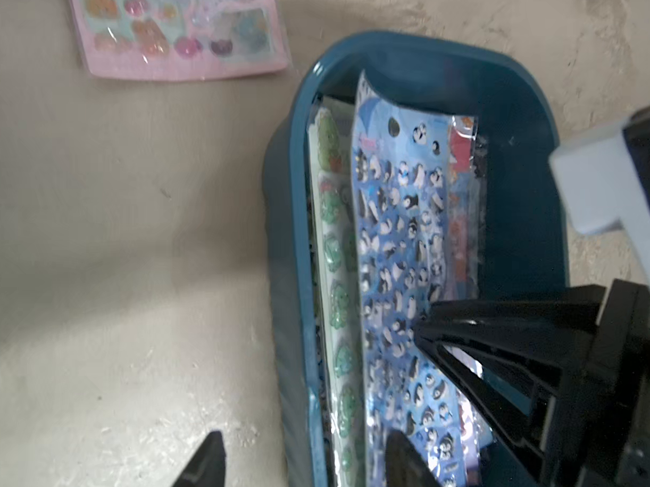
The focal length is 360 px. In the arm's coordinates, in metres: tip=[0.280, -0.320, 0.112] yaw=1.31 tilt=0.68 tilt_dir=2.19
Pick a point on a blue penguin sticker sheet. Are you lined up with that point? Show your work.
Blue penguin sticker sheet: pixel (400, 138)
Spot straight below the gripper: (223, 359)
Offset right in the picture ≈ 0.082 m
Offset up in the picture ≈ 0.105 m
Picture right, in the arm's axes = (cos(yaw), sin(yaw)) = (cos(1.31), sin(1.31)) = (0.258, 0.966)
Picture up, in the arm's axes = (-sin(yaw), cos(yaw)) = (-0.966, 0.258)
Move = offset right · picture right + offset up · picture up = 0.082 · (0.258, 0.966) + 0.105 · (-0.966, 0.258) = (-0.080, 0.106) m
Target = tip + move = (0.280, -0.320) + (-0.080, 0.106) = (0.200, -0.214) m
Distance to move = √((-0.080)² + 0.106²) = 0.133 m
Lined up (within 0.02 m)? 0.133 ≥ 0.02, so no
